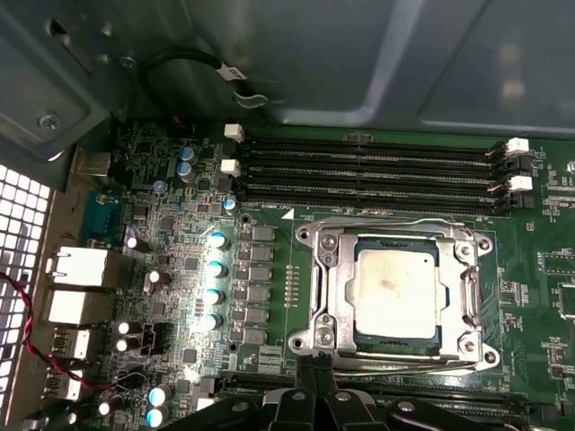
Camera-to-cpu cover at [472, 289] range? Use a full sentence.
The z-distance from the camera to the cpu cover at [472, 289] is 17.5cm.

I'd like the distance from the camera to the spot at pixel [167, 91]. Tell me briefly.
The spot at pixel [167, 91] is at a depth of 17.8cm.

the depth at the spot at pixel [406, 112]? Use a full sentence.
In this image, the depth of the spot at pixel [406, 112] is roughly 18.6cm.

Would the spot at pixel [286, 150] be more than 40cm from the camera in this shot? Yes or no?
No.

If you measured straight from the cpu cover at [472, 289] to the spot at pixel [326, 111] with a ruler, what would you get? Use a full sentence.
From the cpu cover at [472, 289] to the spot at pixel [326, 111] it is 12.0cm.

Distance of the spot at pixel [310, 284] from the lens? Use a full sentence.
Seen from the camera, the spot at pixel [310, 284] lies at a depth of 18.4cm.

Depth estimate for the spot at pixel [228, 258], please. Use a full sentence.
The distance between the camera and the spot at pixel [228, 258] comes out to 18.8cm.

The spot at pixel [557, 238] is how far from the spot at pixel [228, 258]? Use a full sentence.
The spot at pixel [228, 258] and the spot at pixel [557, 238] sit about 17.4cm from each other.

